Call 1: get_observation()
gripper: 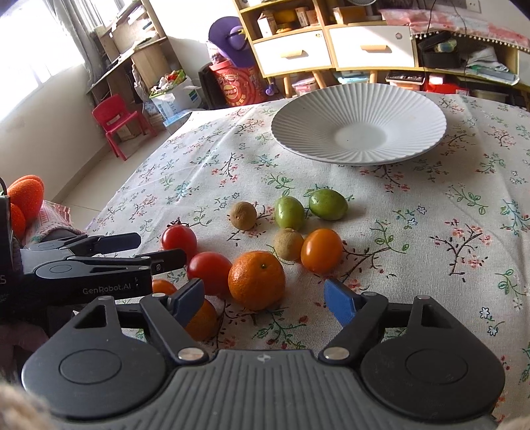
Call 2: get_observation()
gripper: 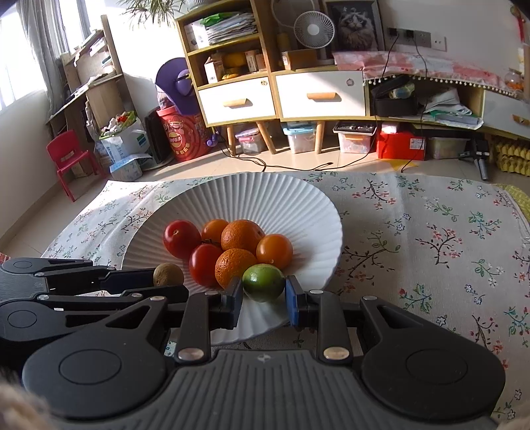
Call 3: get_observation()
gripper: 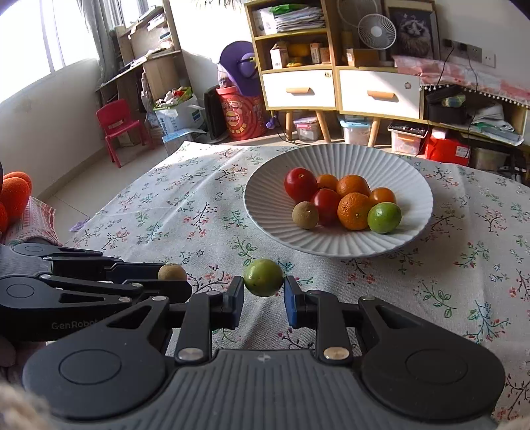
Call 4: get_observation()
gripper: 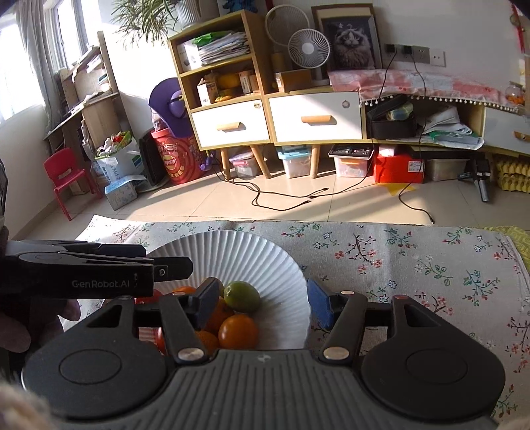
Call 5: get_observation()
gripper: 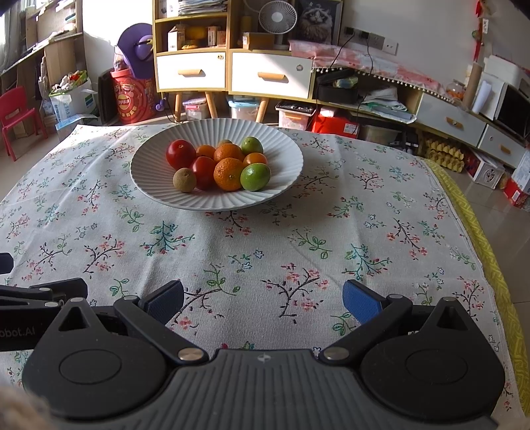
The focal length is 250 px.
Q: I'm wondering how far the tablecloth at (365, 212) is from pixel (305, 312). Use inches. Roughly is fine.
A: About 6 inches.
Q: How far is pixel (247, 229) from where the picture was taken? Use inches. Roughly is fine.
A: About 10 inches.
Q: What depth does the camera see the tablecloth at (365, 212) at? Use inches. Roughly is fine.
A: About 11 inches.
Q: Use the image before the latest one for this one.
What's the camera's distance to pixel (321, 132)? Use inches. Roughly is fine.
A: About 36 inches.
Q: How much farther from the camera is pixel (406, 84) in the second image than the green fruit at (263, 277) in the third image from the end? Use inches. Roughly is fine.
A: 22 inches.
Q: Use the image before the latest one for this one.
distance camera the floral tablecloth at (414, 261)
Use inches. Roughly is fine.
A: About 9 inches.
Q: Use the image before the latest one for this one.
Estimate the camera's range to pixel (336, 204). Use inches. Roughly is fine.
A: About 35 inches.
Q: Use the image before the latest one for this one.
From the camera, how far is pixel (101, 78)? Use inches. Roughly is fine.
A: About 51 inches.
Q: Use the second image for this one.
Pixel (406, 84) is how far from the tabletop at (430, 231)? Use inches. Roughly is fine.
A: About 32 inches.
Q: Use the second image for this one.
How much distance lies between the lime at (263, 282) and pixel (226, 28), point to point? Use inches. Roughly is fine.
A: About 41 inches.
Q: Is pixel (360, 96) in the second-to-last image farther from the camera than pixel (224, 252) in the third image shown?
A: Yes.
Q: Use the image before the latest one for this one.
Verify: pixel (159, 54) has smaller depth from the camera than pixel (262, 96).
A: No.
